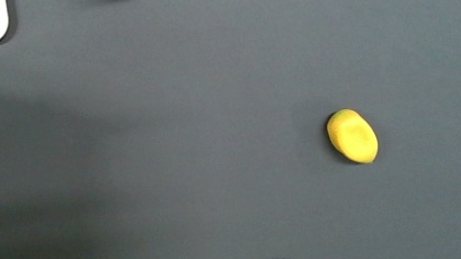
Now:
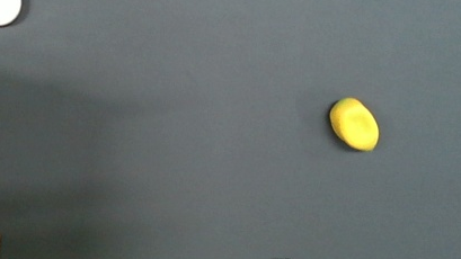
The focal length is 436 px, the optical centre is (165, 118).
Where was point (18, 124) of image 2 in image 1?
[8, 144]
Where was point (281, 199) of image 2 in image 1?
[279, 215]
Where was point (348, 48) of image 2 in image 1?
[344, 58]
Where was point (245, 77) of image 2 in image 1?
[238, 90]
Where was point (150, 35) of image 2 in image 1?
[140, 50]
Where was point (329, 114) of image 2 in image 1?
[326, 126]
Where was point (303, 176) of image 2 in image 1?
[302, 190]
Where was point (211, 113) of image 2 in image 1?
[205, 127]
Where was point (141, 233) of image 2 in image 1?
[137, 252]
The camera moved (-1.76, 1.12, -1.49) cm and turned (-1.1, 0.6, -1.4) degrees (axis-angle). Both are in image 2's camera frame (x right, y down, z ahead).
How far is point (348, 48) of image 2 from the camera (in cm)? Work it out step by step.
In image 1: (344, 58)
Lens distortion: small
Without the rotation = (344, 58) rotated by (1.1, -0.6, 1.4) degrees = (341, 54)
Shift in x = 341 - 348 = -7 px, too small to triangulate
Estimated depth ≈ 63.4 cm
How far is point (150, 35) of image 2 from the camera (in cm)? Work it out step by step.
In image 1: (140, 50)
Lens distortion: small
Without the rotation = (140, 50) rotated by (1.1, -0.6, 1.4) degrees = (137, 41)
Shift in x = 137 - 150 = -13 px
Pixels from centre = 137 - 165 = -28 px
Depth = (focal length * move right - pixels from centre * move ahead) / shift = (436 * (-1.76) - (-28) * (-1.49)) / (-13) = (-767.36 - 41.72) / (-13) = -809.08 / (-13) = 62.2 cm
